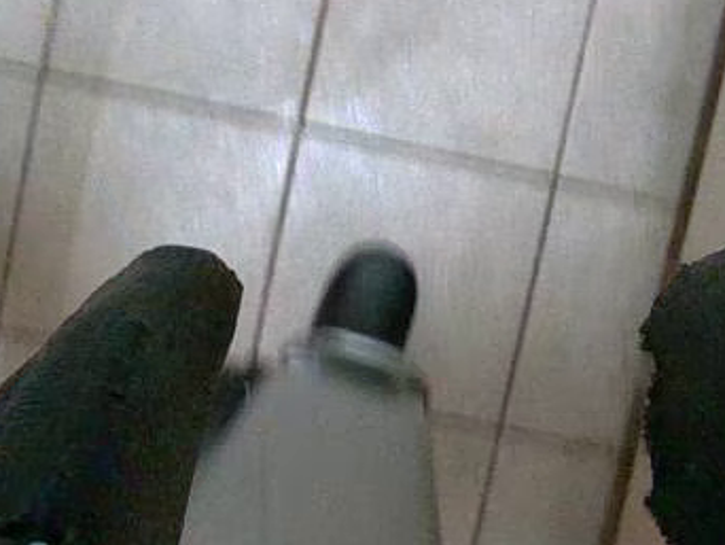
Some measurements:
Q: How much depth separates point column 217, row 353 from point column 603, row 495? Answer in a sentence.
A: Point column 603, row 495 is 56.3 cm farther back.
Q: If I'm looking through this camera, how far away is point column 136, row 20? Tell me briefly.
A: Approximately 61.8 cm.
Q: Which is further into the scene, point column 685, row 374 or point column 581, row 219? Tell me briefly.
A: Probably point column 581, row 219.
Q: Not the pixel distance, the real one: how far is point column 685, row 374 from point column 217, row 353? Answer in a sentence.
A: My estimate is 5.1 cm.
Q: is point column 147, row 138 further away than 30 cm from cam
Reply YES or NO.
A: YES.
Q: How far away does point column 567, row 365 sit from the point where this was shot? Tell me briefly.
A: About 64.9 cm from the camera.
